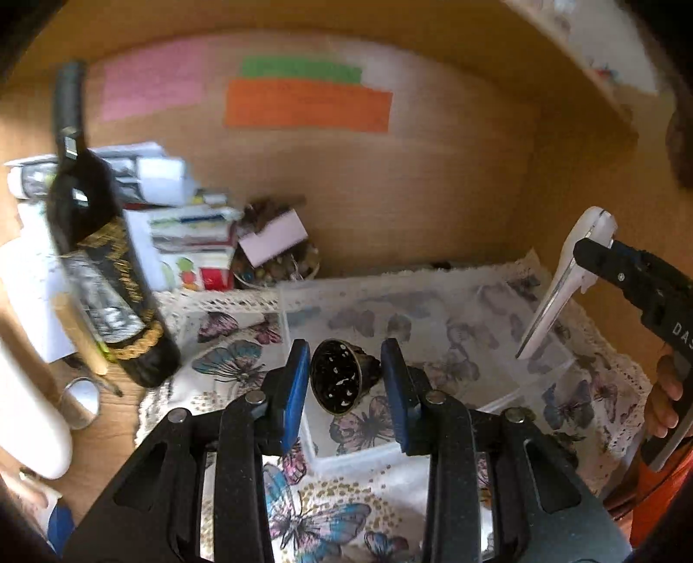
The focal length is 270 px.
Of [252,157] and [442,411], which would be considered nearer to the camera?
[442,411]

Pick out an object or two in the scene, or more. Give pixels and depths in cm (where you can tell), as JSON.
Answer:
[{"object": "wooden back panel", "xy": [390, 182], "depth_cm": 35.4}, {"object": "clear plastic tray", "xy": [438, 338]}, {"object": "dark wine bottle", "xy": [104, 269]}, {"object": "butterfly cloth", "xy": [312, 511]}]

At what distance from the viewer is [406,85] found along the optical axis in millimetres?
272

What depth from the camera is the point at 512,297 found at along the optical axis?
37.8cm

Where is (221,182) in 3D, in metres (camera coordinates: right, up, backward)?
(-0.154, 0.121, -0.286)

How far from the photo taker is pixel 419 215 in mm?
400

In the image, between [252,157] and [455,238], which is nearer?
[252,157]

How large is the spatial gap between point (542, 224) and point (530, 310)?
16.7cm

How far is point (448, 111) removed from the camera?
1.007ft

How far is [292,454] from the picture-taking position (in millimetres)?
171

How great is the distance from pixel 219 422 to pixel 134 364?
185 millimetres

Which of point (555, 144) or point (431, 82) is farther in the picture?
point (555, 144)

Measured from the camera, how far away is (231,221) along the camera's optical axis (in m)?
0.22

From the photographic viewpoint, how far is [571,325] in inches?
12.99

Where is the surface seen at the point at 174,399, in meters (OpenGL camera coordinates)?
(-0.154, -0.107, -0.183)

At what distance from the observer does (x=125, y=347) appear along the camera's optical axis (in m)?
0.16

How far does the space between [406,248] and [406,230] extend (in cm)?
3.4

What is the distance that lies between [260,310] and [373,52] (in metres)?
0.34
